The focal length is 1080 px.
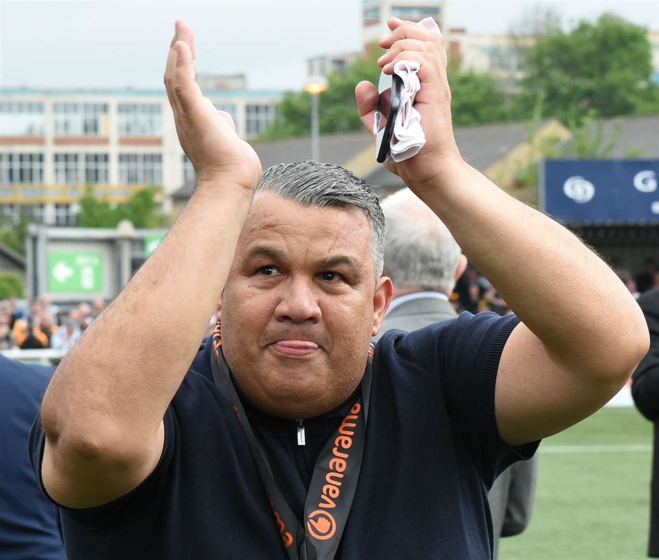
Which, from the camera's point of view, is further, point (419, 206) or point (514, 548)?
point (514, 548)

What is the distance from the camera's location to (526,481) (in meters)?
4.02

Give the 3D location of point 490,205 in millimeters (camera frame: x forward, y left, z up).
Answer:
(1903, -284, 132)

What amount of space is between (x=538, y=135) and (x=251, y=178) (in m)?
44.0

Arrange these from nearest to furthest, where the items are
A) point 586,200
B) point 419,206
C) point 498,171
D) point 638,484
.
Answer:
1. point 419,206
2. point 638,484
3. point 586,200
4. point 498,171

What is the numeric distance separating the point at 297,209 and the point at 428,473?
21.9 inches

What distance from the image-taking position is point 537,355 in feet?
6.55

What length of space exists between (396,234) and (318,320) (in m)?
1.85

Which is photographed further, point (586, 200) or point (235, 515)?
point (586, 200)

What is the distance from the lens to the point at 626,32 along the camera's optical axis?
6644 cm

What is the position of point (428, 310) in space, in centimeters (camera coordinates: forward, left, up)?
(376, -35, -11)

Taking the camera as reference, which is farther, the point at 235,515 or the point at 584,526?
the point at 584,526

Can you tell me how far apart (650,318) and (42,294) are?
15.9 m

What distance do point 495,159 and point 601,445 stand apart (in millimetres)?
35839

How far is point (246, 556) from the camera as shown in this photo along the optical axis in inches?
75.5

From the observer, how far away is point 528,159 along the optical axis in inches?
1713

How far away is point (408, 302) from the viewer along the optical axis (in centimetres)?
378

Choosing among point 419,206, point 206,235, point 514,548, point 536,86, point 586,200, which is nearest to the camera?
point 206,235

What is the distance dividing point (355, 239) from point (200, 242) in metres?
0.36

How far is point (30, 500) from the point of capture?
2990mm

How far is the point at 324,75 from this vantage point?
78.1 metres

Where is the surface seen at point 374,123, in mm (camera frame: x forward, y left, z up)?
(1949, -82, 283)

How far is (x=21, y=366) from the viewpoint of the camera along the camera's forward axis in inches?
124
